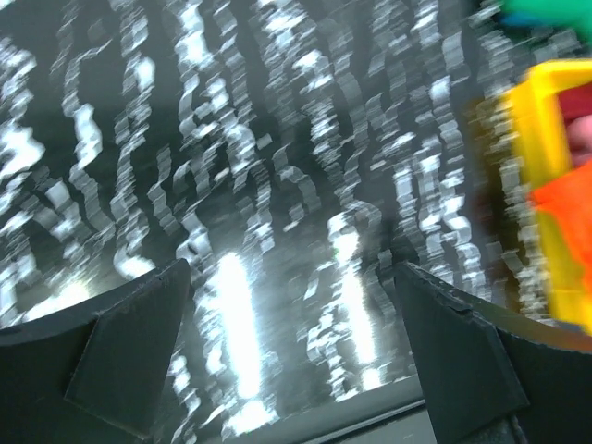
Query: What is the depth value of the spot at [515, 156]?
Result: about 0.525 meters
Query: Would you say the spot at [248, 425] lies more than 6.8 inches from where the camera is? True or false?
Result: true
